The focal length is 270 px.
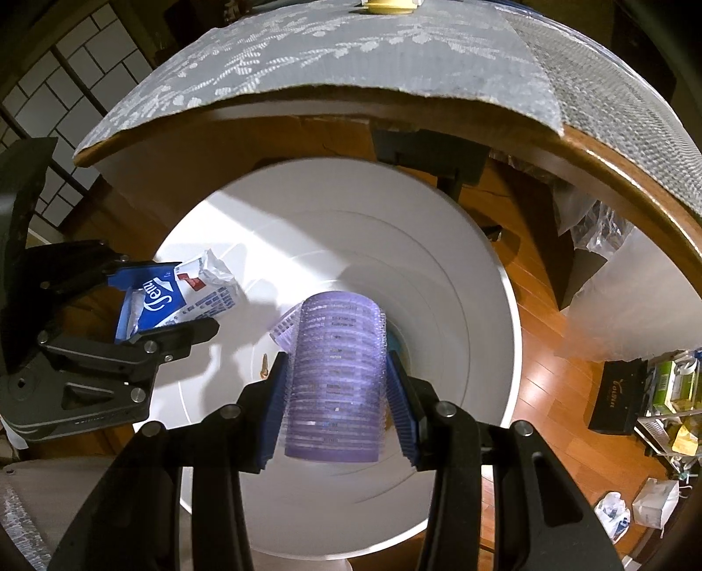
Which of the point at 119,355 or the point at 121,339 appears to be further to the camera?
the point at 121,339

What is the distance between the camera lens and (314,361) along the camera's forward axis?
102 mm

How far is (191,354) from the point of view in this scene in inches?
8.95

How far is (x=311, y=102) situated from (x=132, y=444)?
123 mm

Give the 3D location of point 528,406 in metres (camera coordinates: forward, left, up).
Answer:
(0.663, -0.622, -0.363)

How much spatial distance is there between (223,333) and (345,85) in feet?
0.87

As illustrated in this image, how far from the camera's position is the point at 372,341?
0.356 ft

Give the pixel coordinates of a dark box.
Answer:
(619, 399)

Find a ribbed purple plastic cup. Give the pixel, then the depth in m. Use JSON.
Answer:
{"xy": [335, 378], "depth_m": 0.096}

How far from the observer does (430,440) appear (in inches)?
2.71

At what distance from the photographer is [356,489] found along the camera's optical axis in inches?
6.44

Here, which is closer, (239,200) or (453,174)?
(453,174)

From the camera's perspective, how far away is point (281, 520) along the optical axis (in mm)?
132

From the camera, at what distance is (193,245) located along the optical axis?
0.21m

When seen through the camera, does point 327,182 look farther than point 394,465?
Yes

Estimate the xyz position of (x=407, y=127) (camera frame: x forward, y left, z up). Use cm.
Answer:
(7.9, -2.5, 5.9)

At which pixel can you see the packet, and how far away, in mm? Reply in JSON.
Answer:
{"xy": [175, 298], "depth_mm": 134}

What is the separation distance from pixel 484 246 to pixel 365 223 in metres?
0.11

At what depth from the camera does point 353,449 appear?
0.09 m

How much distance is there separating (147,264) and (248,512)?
7.06 inches
